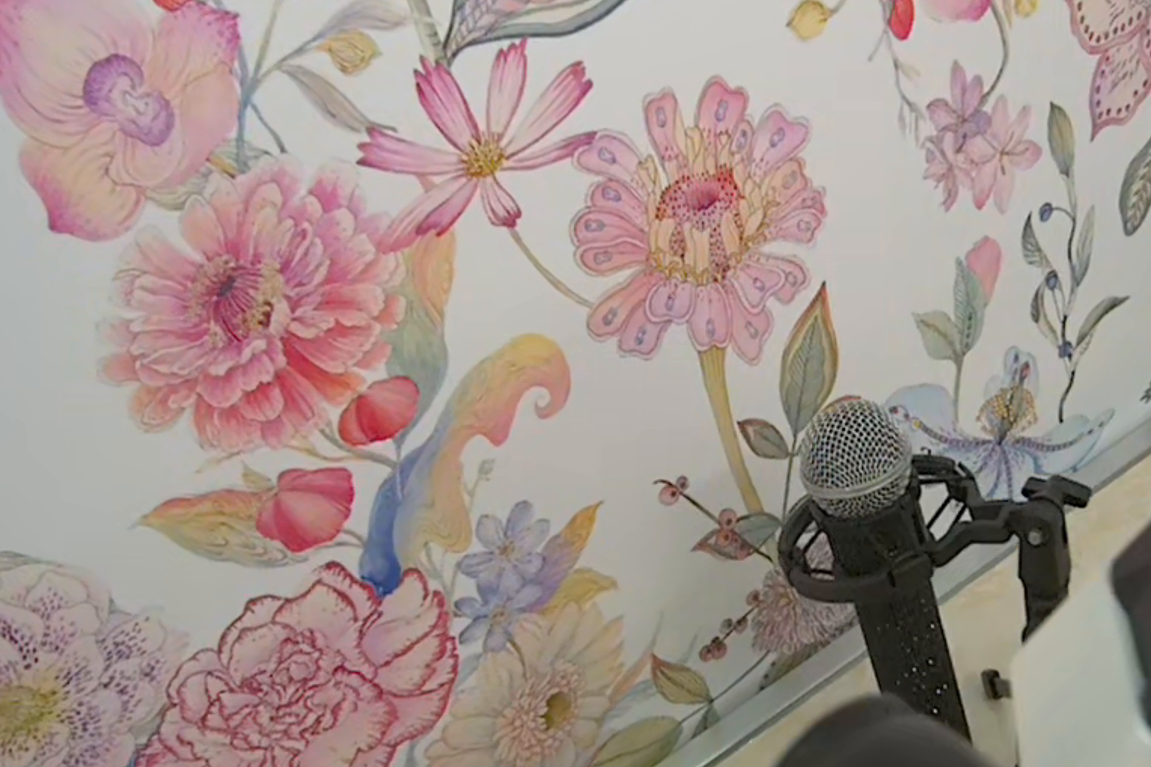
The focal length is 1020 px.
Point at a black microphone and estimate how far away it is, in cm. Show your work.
Location: (853, 457)
Edges: (806, 592), (939, 557)
Span in pixels = sqrt((939 - 806)^2 + (592 - 557)^2) = 138 px
Actual span: about 6.0 cm
Depth = focal length * actual span / span in pixels = 1020 * 6.0 / 138 = 44.3 cm
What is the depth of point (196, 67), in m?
0.39
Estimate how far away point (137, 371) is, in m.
0.41
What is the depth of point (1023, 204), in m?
0.65
